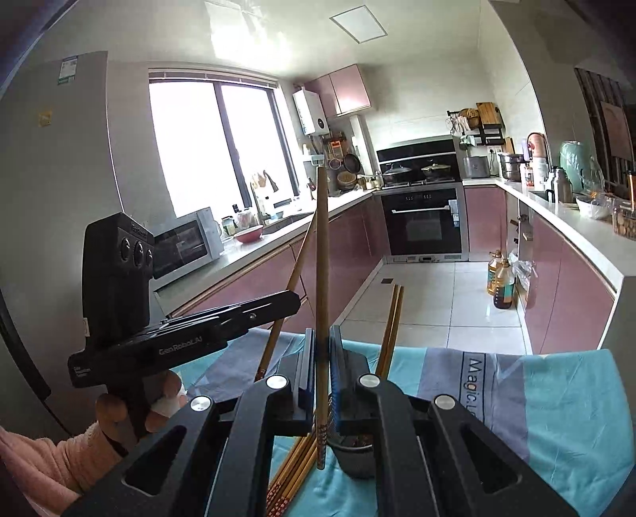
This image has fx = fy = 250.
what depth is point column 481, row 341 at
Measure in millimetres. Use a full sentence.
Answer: The distance between the lens and point column 481, row 341 is 1199 millimetres.
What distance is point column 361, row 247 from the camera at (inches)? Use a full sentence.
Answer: Point column 361, row 247 appears at a camera distance of 82.7 inches.
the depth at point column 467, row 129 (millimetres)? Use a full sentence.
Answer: Point column 467, row 129 appears at a camera distance of 1860 millimetres.
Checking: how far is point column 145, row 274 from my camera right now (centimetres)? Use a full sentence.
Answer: From the lens, point column 145, row 274 is about 11.8 centimetres away.
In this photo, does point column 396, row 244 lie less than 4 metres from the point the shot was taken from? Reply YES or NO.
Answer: YES
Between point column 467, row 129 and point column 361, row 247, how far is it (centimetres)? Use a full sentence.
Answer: Measured point to point, point column 361, row 247 and point column 467, row 129 are 174.4 centimetres apart.
